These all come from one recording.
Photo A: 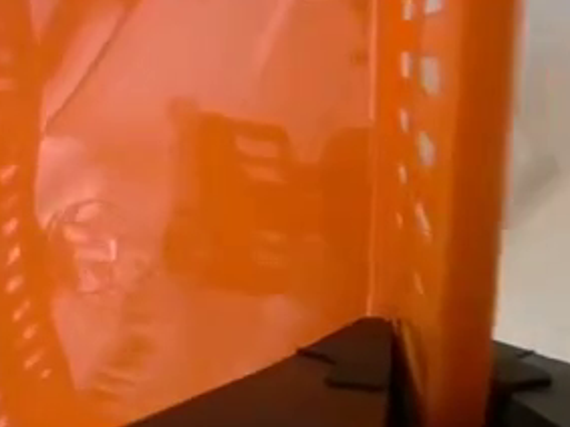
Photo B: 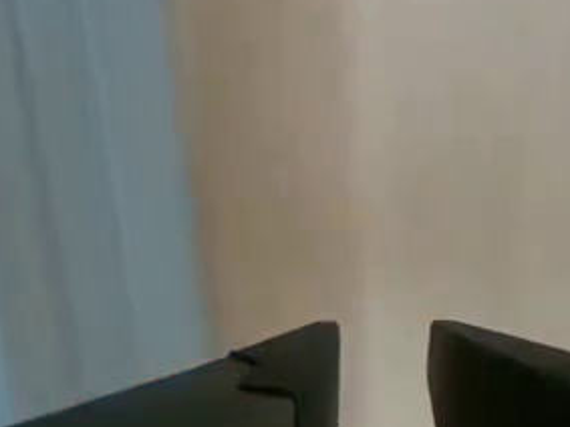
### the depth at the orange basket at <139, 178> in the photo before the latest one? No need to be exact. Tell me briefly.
200 millimeters from the camera.

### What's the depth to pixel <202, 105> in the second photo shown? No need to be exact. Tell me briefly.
Close to 195 millimeters.

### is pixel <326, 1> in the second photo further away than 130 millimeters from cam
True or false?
true

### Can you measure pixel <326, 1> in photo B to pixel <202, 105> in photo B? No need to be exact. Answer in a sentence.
It comes to 47 millimeters.

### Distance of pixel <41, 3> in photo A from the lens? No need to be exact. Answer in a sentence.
It's about 196 millimeters away.

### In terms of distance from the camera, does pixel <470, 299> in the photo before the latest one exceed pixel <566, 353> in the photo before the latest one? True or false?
false

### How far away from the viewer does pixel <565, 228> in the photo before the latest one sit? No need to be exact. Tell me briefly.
216 millimeters or so.

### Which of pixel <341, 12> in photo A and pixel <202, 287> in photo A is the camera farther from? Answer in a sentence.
Pixel <202, 287> in photo A is the farther one.

